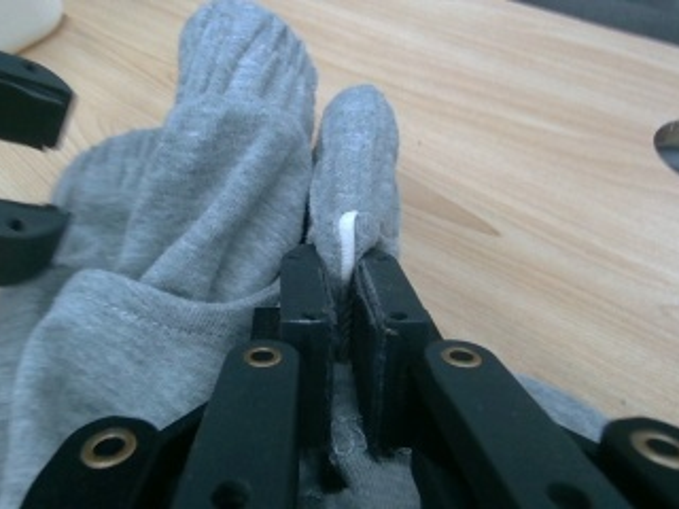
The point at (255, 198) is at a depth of 91 millimeters.
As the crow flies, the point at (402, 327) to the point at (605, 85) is 255 millimeters.
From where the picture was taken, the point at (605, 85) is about 265 millimeters away.
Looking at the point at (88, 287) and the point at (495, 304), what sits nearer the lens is the point at (88, 287).
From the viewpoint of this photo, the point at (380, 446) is 78 millimeters away.
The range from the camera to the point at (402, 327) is 75 millimeters.
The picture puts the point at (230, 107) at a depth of 93 millimeters.
